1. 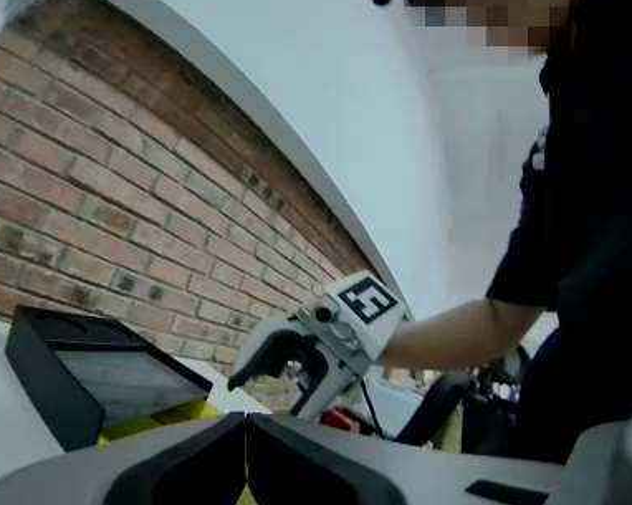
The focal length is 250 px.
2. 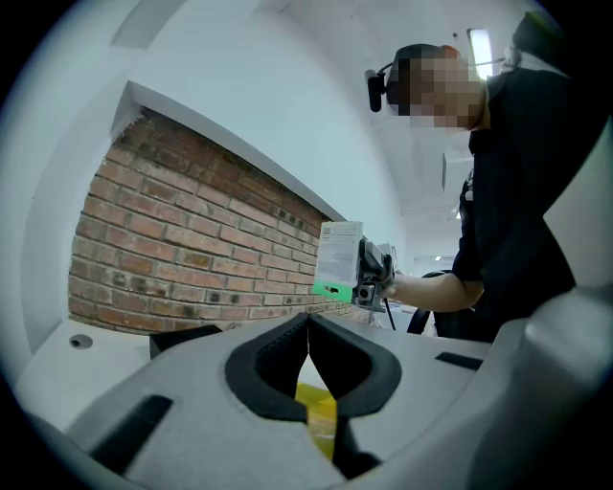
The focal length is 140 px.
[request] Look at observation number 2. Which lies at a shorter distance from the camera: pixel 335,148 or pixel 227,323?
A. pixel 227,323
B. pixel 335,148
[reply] A
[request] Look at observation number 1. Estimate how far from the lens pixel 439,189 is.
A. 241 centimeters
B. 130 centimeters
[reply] A
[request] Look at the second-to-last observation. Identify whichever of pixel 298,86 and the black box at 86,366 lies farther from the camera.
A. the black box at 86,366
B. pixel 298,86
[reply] B
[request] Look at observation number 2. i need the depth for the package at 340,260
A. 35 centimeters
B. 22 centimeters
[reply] B
